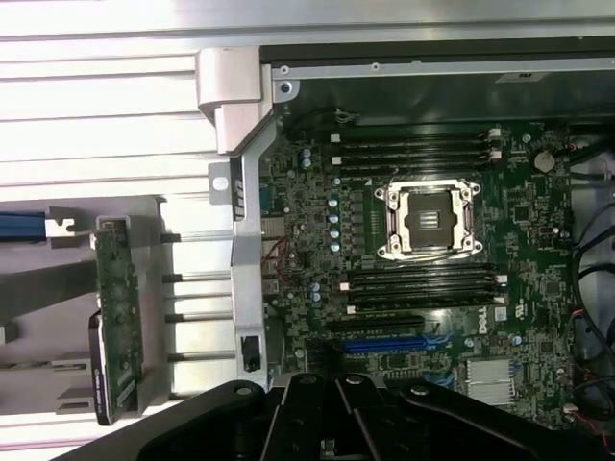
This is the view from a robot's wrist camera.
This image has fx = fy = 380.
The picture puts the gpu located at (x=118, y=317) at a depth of 12.2 inches.
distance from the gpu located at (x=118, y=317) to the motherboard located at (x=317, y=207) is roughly 7.7 inches
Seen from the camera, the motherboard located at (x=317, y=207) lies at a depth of 14.0 inches.
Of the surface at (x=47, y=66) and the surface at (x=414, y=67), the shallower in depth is the surface at (x=414, y=67).
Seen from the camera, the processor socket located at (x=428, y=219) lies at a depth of 14.0 inches.
